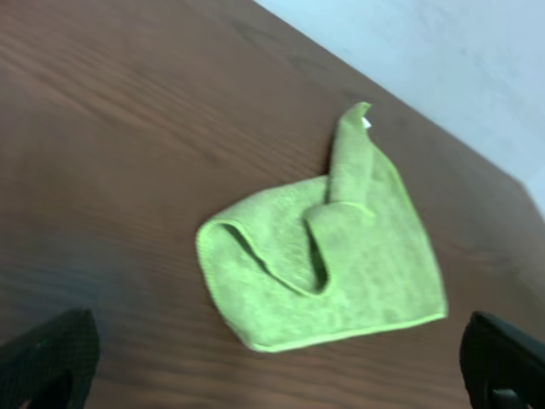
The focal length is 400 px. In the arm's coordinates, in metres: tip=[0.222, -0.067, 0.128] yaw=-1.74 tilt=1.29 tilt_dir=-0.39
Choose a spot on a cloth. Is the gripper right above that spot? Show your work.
Cloth: pixel (317, 261)
Where the gripper would land: below the image
Error right in the image ≈ 0.140 m
Error up in the image ≈ 0.143 m
Image right, in the arm's axes = (cos(yaw), sin(yaw)) = (cos(-1.74), sin(-1.74)) = (-0.168, -0.986)
Image up, in the arm's axes = (-sin(yaw), cos(yaw)) = (0.986, -0.168)
Move = error right × image right + error up × image up = 0.140 × (-0.168, -0.986) + 0.143 × (0.986, -0.168) = (0.117, -0.162) m
Target = tip + move = (0.222, -0.067) + (0.117, -0.162) = (0.339, -0.229) m
Length of the move = √(0.117² + (-0.162)²) = 0.200 m
Lined up (within 0.02 m)? 0.200 ≥ 0.02, so no
